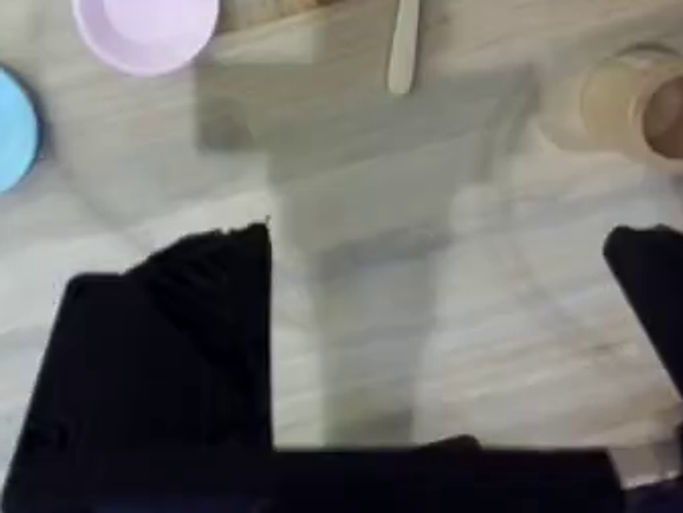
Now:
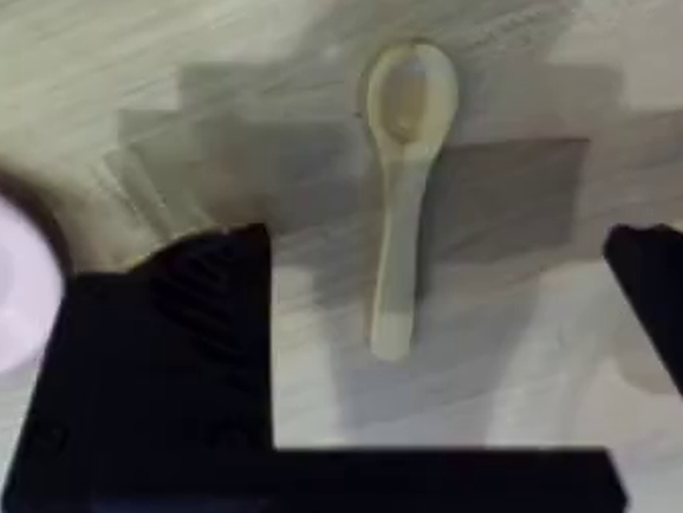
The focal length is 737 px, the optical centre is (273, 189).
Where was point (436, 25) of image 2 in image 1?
out of view
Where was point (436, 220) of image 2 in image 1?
[429, 0]
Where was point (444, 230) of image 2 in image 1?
[433, 7]
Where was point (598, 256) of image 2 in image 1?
[522, 36]
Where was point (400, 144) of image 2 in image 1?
out of view
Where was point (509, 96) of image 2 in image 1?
out of view
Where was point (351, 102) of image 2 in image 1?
out of view
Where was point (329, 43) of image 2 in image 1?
out of view
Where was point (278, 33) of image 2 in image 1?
out of view
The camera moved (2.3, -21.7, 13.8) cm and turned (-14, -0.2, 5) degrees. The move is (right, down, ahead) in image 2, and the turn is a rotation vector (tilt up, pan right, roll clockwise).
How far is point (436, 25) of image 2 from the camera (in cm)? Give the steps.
Match in image 1: out of view, so can't triangulate
Estimated depth ≈ 20.1 cm
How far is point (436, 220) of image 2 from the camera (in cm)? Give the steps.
Match in image 1: (429, 0)
Lens distortion: small
Corrected for the turn = (429, 0) rotated by (14, 0.2, -5) degrees = (421, -224)
Disparity in y = -224 − 220 = -444 px
Pixels from centre = -224 − 189 = -413 px
Depth = (focal length × move down − pixels from centre × move ahead) / disparity = (737 × (-21.7) − (-413) × 13.8) / (-444) = (-15992.9 − (-5699.4)) / (-444) = -10293.5 / (-444) = 23.2 cm
